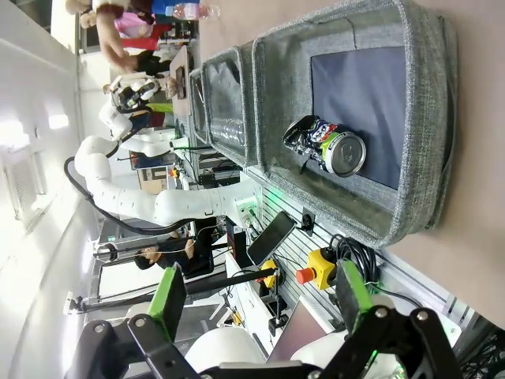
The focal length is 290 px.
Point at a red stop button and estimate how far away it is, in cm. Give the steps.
Position in the image: (304, 275)
Opposite edges: (296, 278), (315, 273)
Size in the image = sqrt((315 - 296)^2 + (278 - 273)^2) = 20 px
Actual size ≈ 5.0 cm
Distance from the camera = focal length * actual size / size in the image = 290 * 5.0 / 20 = 72.5 cm
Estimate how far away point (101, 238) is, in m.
4.989
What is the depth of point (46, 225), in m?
2.740
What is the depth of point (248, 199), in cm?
109.2
